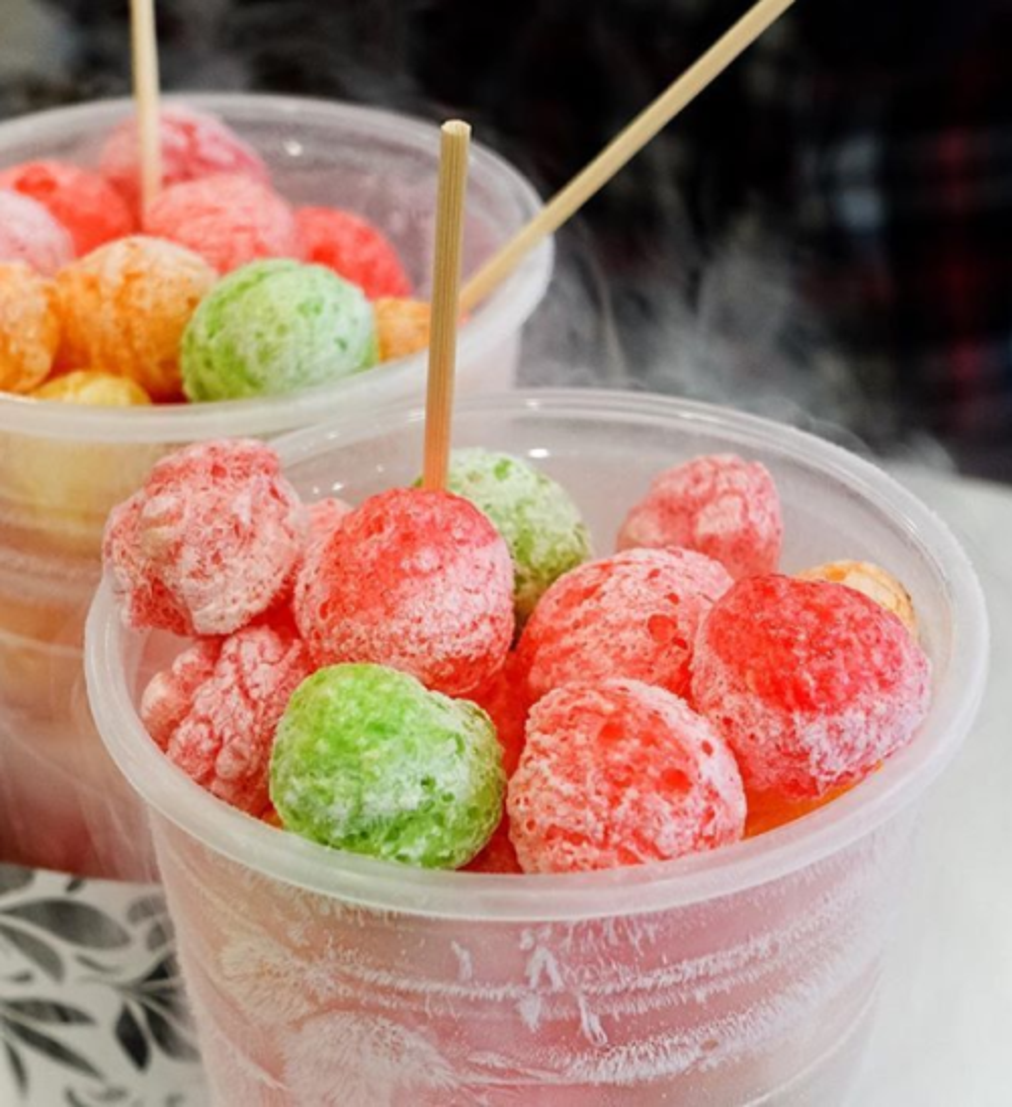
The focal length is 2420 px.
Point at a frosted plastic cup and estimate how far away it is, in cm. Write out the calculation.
Location: (585, 940)
Edge pixels: (203, 1049), (980, 612)
Size in the image = √((980 - 203)² + (1049 - 612)²) = 891 px
Actual size ≈ 11.1 cm
Depth = focal length · actual size / size in the image = 2420 · 11.1 / 891 = 30.1 cm
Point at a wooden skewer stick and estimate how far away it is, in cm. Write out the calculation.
Location: (446, 300)
Edge pixels: (434, 486), (458, 122)
Size in the image = √((458 - 434)² + (486 - 122)²) = 365 px
Actual size ≈ 4.6 cm
Depth = focal length · actual size / size in the image = 2420 · 4.6 / 365 = 30.5 cm
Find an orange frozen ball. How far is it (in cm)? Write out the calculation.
Location: (132, 310)
Edge pixels: (102, 365), (169, 243)
Size in the image = √((169 - 102)² + (365 - 243)²) = 139 px
Actual size ≈ 2.3 cm
Depth = focal length · actual size / size in the image = 2420 · 2.3 / 139 = 40.0 cm
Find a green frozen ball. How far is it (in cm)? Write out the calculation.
Location: (387, 768)
Edge pixels: (278, 727), (500, 810)
Size in the image = √((500 - 278)² + (810 - 727)²) = 237 px
Actual size ≈ 2.8 cm
Depth = focal length · actual size / size in the image = 2420 · 2.8 / 237 = 28.6 cm
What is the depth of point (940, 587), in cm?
33.7
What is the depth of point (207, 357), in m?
0.383
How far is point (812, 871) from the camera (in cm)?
29.4
